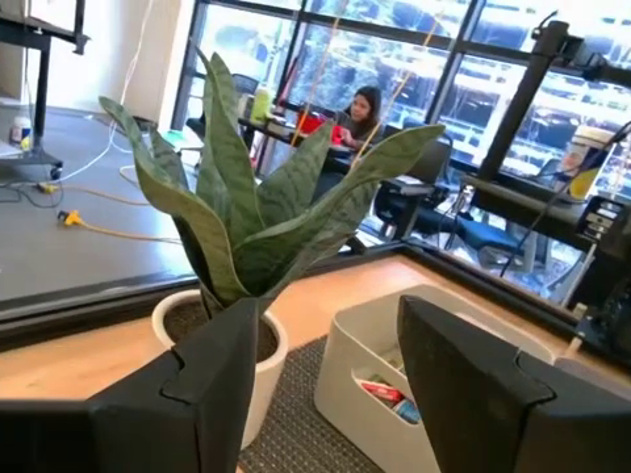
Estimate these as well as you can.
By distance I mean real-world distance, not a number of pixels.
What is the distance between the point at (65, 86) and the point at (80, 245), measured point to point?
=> 2283mm
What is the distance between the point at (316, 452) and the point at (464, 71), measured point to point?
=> 3227mm
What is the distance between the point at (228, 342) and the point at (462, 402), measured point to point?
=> 42mm
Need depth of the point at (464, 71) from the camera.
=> 3071mm
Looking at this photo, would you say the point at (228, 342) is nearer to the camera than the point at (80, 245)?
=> yes
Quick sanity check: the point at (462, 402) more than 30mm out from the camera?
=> yes
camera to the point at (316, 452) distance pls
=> 313mm
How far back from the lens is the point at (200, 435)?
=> 59mm
